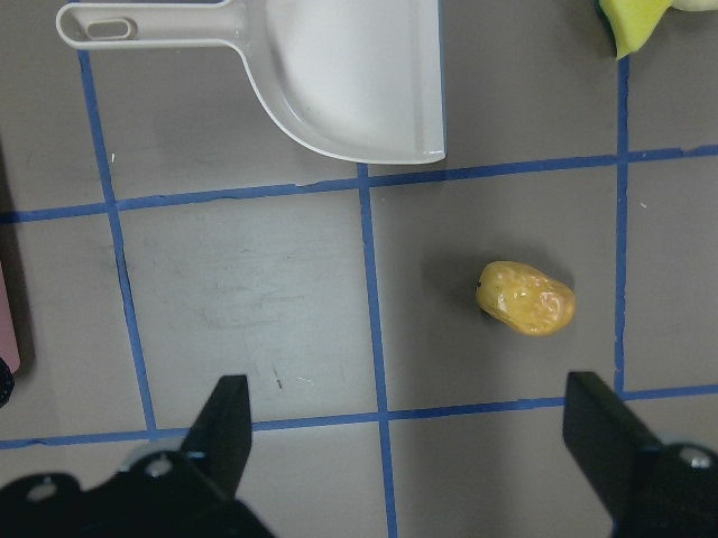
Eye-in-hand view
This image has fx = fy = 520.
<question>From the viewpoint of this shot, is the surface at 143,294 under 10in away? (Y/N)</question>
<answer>N.</answer>
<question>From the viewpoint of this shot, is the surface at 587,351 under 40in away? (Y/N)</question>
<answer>Y.</answer>
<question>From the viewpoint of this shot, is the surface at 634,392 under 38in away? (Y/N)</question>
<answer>Y.</answer>
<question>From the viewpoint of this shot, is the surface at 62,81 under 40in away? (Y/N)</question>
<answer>Y.</answer>
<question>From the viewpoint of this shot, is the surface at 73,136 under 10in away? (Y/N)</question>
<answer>N.</answer>
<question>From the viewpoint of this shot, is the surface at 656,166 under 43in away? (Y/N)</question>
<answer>Y.</answer>
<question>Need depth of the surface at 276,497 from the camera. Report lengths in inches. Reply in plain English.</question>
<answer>The surface at 276,497 sits about 20.5in away.</answer>
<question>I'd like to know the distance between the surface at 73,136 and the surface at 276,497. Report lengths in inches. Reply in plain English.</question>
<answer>Best guess: 15.8in.</answer>
